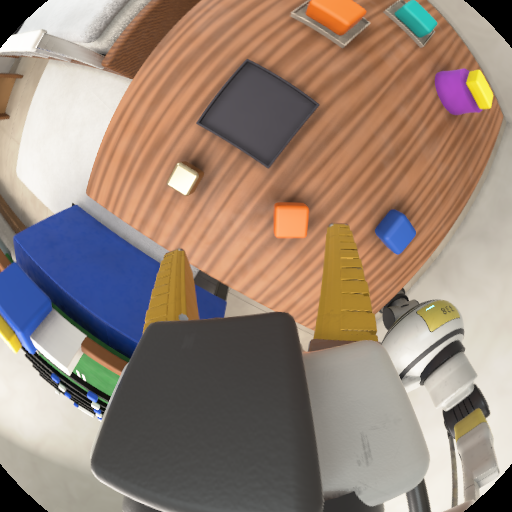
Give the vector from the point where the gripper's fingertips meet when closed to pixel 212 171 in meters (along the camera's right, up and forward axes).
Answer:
(-0.065, 0.121, 0.105)

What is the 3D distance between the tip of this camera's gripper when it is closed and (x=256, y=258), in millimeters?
173

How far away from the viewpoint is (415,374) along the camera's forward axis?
0.360m

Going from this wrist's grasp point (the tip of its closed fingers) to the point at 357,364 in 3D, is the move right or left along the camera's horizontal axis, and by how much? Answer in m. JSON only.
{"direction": "right", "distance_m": 0.025}

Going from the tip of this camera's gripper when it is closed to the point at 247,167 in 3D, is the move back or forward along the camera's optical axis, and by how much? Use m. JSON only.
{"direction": "forward", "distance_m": 0.103}

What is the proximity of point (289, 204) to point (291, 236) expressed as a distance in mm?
47

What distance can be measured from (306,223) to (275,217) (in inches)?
1.83

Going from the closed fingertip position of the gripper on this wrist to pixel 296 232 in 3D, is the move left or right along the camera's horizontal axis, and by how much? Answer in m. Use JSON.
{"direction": "right", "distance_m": 0.059}

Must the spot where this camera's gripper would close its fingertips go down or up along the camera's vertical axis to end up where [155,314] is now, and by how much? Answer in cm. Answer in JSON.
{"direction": "down", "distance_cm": 3.4}

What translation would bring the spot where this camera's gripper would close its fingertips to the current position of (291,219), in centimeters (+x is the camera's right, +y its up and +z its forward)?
(5.1, 4.7, 10.9)

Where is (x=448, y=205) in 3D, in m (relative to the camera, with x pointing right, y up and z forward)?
(0.421, 0.111, 0.279)

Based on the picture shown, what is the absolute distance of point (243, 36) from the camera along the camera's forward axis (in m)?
0.167

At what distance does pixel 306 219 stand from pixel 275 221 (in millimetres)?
45

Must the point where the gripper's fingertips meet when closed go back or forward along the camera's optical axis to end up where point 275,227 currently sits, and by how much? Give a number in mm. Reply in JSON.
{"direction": "forward", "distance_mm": 118}

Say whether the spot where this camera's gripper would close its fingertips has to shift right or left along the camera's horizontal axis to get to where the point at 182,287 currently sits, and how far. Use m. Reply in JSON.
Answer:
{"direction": "left", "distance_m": 0.044}

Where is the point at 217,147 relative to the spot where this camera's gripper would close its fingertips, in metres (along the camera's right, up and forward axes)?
(-0.057, 0.154, 0.088)

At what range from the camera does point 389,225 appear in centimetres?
27.5

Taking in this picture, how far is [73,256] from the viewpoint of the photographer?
63.1cm

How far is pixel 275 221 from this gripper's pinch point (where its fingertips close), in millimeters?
126

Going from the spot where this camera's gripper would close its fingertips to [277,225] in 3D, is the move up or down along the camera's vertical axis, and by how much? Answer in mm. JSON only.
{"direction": "up", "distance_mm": 39}
